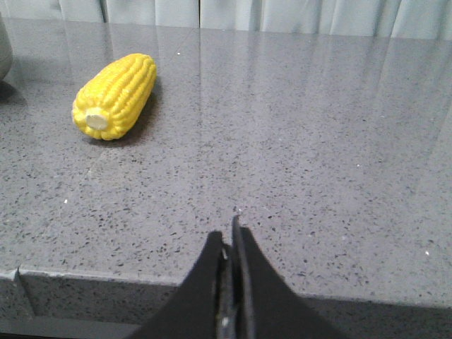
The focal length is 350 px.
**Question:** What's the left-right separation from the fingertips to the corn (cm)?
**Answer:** 9.6 centimetres left

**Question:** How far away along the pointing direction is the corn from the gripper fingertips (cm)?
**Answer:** 17.7 centimetres

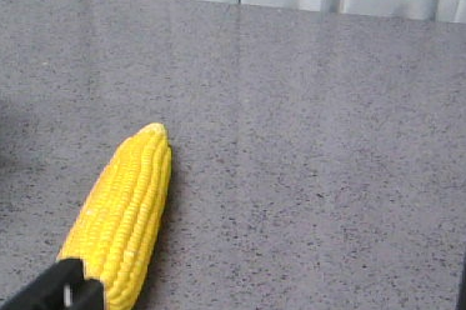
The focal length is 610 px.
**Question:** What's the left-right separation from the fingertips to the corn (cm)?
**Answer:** 9.3 centimetres left

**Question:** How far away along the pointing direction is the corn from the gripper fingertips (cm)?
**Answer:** 21.4 centimetres

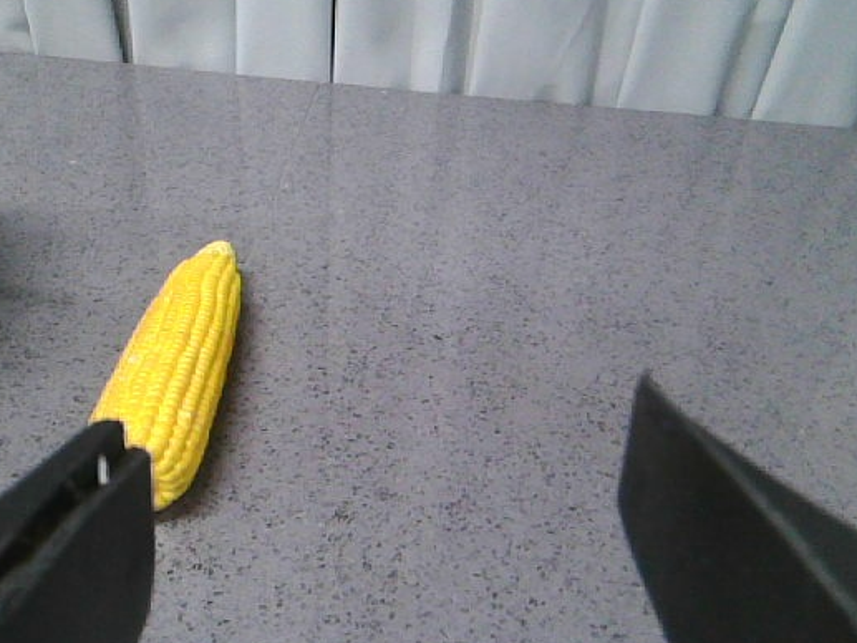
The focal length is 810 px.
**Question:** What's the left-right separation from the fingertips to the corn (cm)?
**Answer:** 9.3 centimetres left

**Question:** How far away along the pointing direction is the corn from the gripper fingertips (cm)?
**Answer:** 21.2 centimetres

